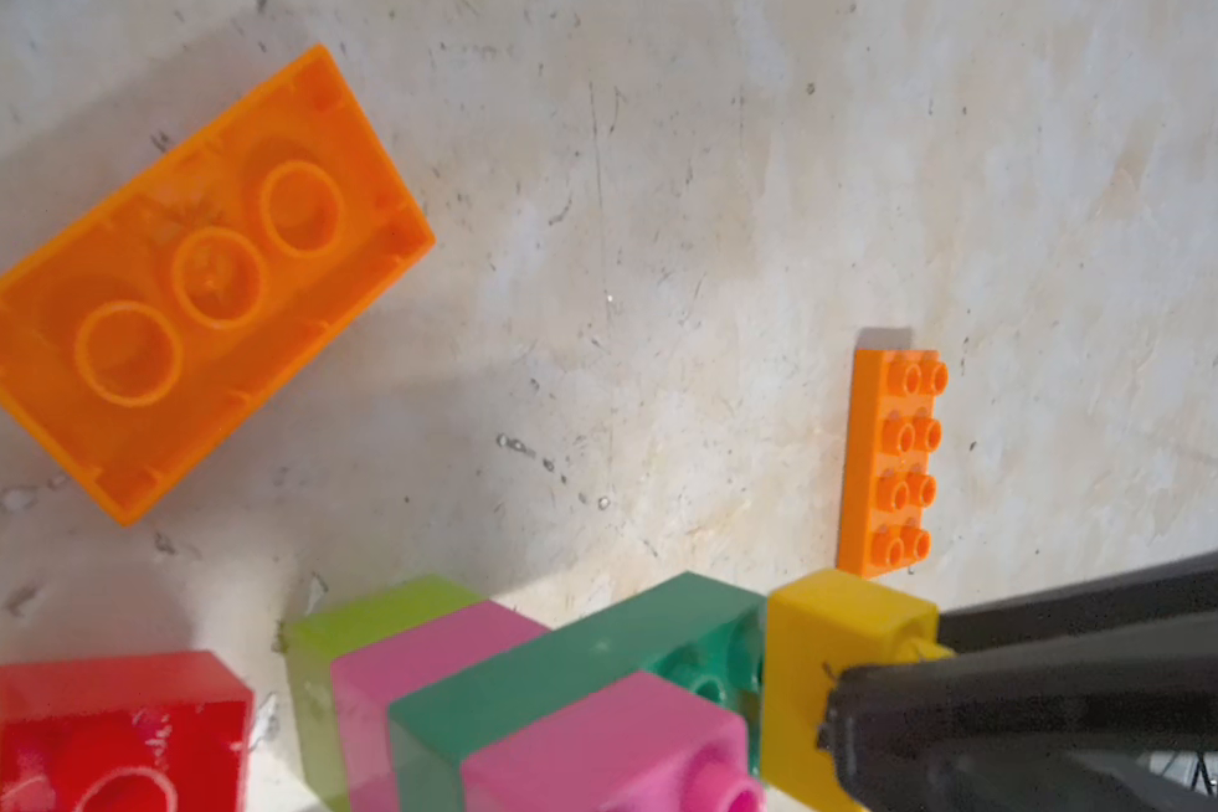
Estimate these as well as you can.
Which direction, left or right, in the image should the yellow brick at (844, 622) be carried to place it onto the pink brick at (612, 798)?

Left.

If you stood in front of the camera facing into its lens, which hand would be on the side of the yellow brick at (844, 622): right or left?

Left.

Suppose a light puff of air blows the pink brick at (612, 798) slightly toward the camera's left. Do the pink brick at (612, 798) and the orange brick at (149, 328) end up further apart or closer together?

Closer together.

With y pointing up, when moving the mouse from the yellow brick at (844, 622) to the pink brick at (612, 798), is the vertical offset positive or negative?

Negative.

Which side should I shove the orange brick at (149, 328) from, right or left, so it slides out of the frame across the more distant side edge?

Left.

